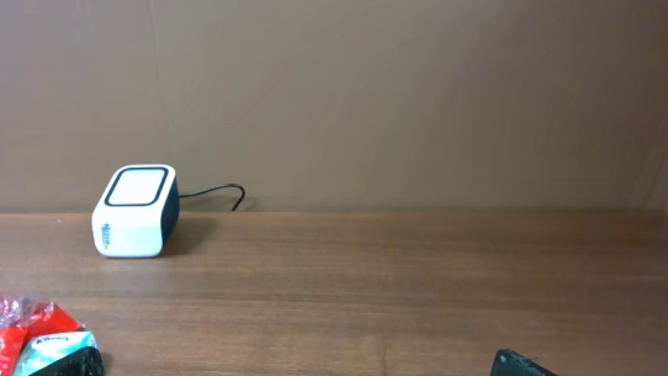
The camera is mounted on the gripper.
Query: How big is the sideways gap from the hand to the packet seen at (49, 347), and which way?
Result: 19.9 centimeters to the left
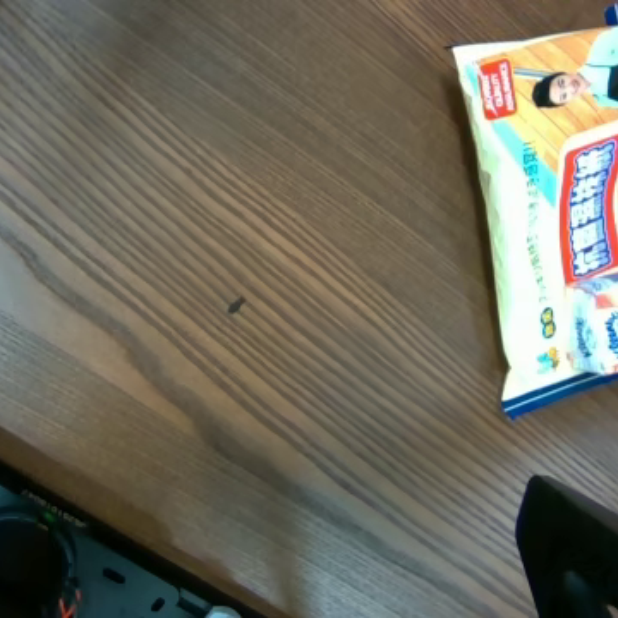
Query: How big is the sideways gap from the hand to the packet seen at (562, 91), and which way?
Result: 16.7 centimeters to the right
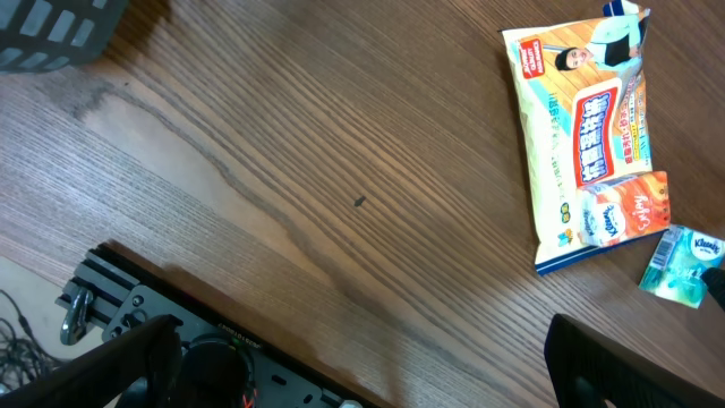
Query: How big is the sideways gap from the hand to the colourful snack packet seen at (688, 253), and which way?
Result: 32.2 centimeters to the right
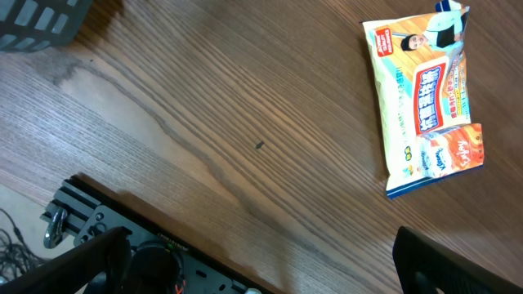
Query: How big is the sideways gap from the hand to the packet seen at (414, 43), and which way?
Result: 16.6 centimeters to the right
